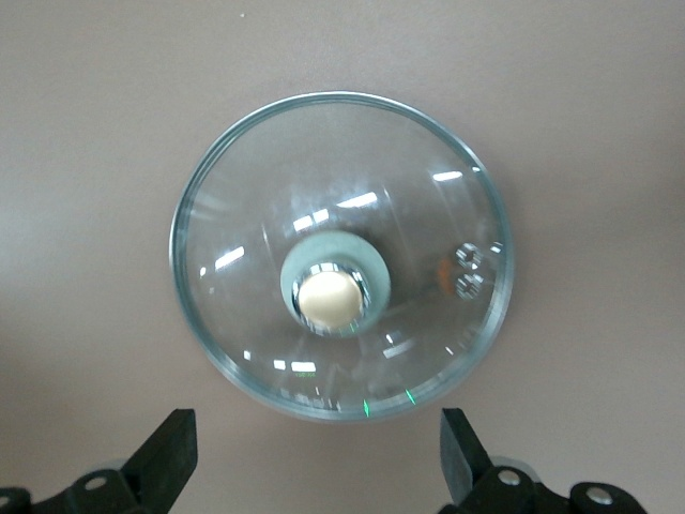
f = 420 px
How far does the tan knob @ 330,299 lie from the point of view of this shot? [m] 0.243 m
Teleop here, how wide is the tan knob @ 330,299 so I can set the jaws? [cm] 3.8 cm
